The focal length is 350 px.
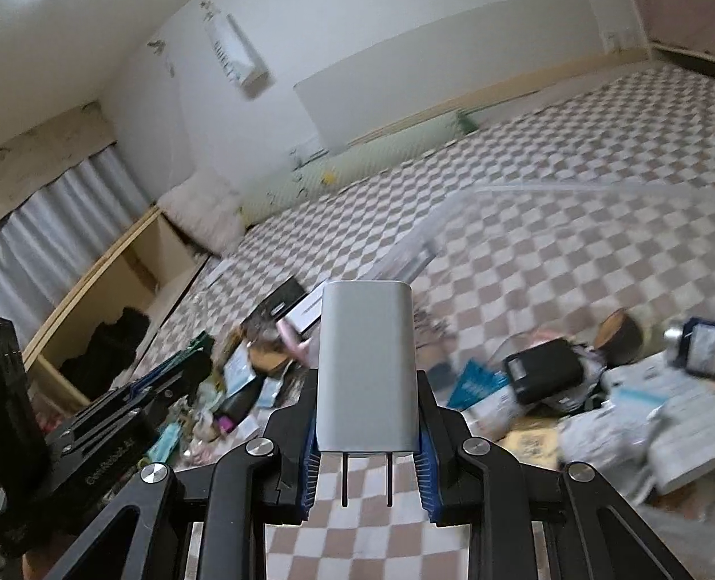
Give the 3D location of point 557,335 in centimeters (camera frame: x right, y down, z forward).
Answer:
(24.2, 5.5, 37.5)

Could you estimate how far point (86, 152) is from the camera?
108.8 cm

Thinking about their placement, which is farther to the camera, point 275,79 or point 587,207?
point 275,79

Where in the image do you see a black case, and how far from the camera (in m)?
[541, 368], 0.298 m

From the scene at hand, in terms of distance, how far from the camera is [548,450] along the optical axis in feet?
0.78

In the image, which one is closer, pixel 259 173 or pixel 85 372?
pixel 85 372

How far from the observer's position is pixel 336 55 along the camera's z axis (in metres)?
1.03

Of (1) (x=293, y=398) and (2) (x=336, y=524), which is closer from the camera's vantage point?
(2) (x=336, y=524)

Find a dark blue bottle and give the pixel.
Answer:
(707, 348)

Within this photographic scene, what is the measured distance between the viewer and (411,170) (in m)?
1.03

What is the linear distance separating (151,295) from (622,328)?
1.48 metres

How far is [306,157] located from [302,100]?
0.23 meters

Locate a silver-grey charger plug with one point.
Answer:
(365, 371)

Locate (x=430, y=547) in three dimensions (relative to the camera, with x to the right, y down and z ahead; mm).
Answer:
(69, 249, 270)

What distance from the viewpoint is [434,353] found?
42.6 centimetres

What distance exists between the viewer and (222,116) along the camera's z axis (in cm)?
120.2

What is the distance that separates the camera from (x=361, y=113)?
1.16 m

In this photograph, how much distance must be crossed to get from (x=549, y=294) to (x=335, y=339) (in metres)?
0.44

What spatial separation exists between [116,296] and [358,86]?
117.2 cm

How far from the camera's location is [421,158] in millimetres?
1049

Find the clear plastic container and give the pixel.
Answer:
(620, 216)
